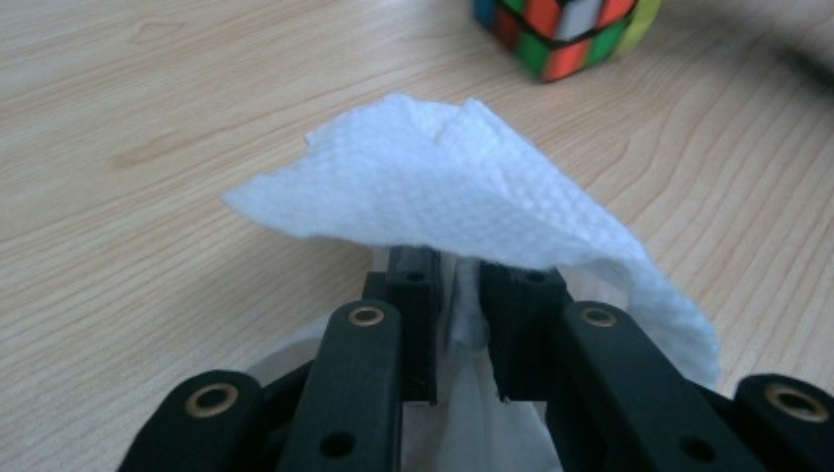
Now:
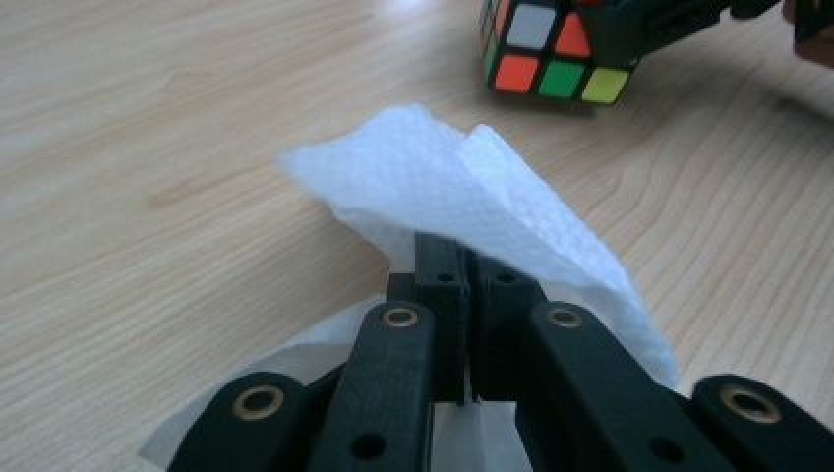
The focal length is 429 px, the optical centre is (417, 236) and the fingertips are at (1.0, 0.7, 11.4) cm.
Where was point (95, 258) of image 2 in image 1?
[52, 222]
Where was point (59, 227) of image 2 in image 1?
[11, 187]
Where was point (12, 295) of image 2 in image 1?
out of view
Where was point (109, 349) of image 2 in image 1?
[68, 321]
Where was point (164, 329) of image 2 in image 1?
[131, 299]
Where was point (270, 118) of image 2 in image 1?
[251, 74]
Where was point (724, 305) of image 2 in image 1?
[738, 275]
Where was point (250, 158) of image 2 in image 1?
[228, 115]
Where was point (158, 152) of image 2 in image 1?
[125, 107]
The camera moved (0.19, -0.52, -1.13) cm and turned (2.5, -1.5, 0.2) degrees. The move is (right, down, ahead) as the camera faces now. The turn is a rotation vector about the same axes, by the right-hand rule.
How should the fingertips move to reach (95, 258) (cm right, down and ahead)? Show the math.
Match in image 1: (52, 222)
Lens distortion: small
With the camera's turn undone = (52, 222) rotated by (-2.5, 1.5, -0.2) degrees = (71, 242)
Disparity in x = 71 - 95 = -24 px
Pixels from centre = 71 - 417 = -346 px
Depth = (focal length * move right - pixels from centre * move ahead) / disparity = (429 * 0.19 - (-346) * (-1.13)) / (-24) = (81.51 - 390.98) / (-24) = -309.47 / (-24) = 12.9 cm
Right of the camera = (x - centre x) * depth / focal length = (95 - 417) * 12.9 / 429 = -9.7 cm
Down from the camera = (y - centre y) * depth / focal length = (258 - 236) * 12.9 / 429 = 0.7 cm
From the fingertips = (right, down, depth) - fingertips = (-9.7, 0.7, 12.9) - (1.0, 0.7, 11.4) = (-10.7, 0.0, 1.5) cm
Would the fingertips close on that exact spot? no
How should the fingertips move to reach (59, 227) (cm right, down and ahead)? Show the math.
Match in image 1: (11, 187)
Lens distortion: small
With the camera's turn undone = (11, 187) rotated by (-2.5, 1.5, -0.2) degrees = (33, 208)
Disparity in x = 33 - 59 = -26 px
Pixels from centre = 33 - 417 = -384 px
Depth = (focal length * move right - pixels from centre * move ahead) / disparity = (429 * 0.19 - (-384) * (-1.13)) / (-26) = (81.51 - 433.92) / (-26) = -352.41 / (-26) = 13.6 cm
Right of the camera = (x - centre x) * depth / focal length = (59 - 417) * 13.6 / 429 = -11.3 cm
Down from the camera = (y - centre y) * depth / focal length = (227 - 236) * 13.6 / 429 = -0.3 cm
From the fingertips = (right, down, depth) - fingertips = (-11.3, -0.3, 13.6) - (1.0, 0.7, 11.4) = (-12.3, -1.0, 2.2) cm
Would the fingertips close on that exact spot? no
